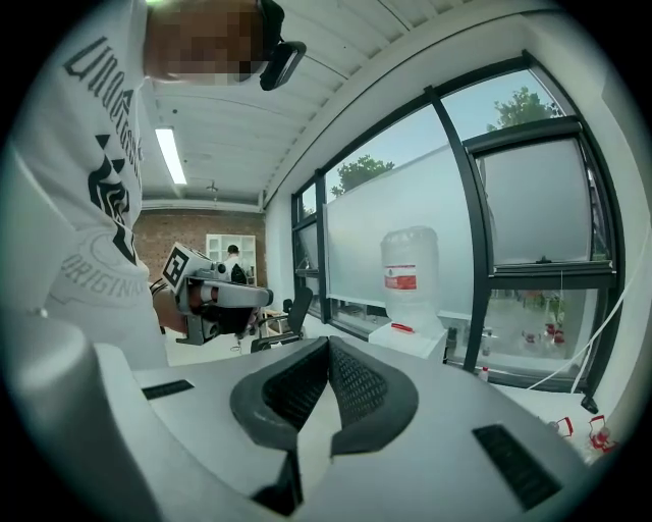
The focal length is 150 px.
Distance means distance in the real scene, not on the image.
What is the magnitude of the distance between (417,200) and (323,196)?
1399 mm

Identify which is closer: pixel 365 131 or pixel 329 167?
pixel 365 131

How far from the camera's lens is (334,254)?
6.530ft

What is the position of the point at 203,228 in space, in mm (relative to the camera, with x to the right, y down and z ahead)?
(-2727, -728, 2716)

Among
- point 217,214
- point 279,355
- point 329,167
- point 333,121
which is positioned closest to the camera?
point 279,355

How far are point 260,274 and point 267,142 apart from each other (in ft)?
8.853

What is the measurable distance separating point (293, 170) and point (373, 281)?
2046 mm

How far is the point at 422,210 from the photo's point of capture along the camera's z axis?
1035mm

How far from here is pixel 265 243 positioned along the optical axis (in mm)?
3548

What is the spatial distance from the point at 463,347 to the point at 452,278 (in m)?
0.573

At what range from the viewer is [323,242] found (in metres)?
2.099

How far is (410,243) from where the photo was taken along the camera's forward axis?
586 millimetres

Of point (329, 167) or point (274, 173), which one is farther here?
point (274, 173)

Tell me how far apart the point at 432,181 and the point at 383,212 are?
499 mm

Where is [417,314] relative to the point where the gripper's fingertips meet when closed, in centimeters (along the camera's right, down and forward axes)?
(36.8, 16.1, 45.7)

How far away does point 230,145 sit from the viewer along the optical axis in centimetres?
161.5

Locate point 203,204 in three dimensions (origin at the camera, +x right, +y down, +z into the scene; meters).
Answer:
(-2.638, -1.216, 2.550)

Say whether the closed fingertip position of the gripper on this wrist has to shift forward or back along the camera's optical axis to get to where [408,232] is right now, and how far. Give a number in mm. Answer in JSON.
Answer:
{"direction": "forward", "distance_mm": 489}

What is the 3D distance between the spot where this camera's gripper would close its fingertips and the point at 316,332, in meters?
1.885

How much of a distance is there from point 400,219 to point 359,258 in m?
0.603

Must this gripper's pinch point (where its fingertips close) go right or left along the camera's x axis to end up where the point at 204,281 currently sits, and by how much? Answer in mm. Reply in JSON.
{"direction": "left", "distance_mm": 187}

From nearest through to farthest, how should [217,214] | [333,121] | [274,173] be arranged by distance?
[333,121] < [274,173] < [217,214]

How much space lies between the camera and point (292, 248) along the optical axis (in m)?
2.884

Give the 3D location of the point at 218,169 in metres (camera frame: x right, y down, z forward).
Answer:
(-1.922, -1.608, 2.065)

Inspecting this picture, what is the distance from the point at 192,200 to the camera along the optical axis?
2.393 metres

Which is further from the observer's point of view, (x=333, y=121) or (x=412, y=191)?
(x=333, y=121)

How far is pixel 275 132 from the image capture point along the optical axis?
5.170 feet
